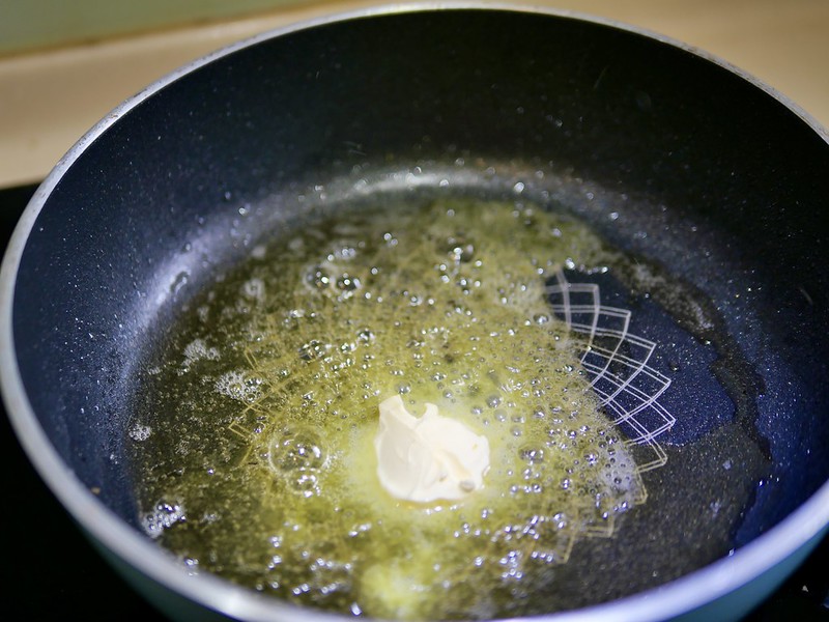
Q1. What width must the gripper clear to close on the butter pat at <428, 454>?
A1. 3.2 centimetres

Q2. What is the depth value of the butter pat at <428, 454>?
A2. 35.9 centimetres

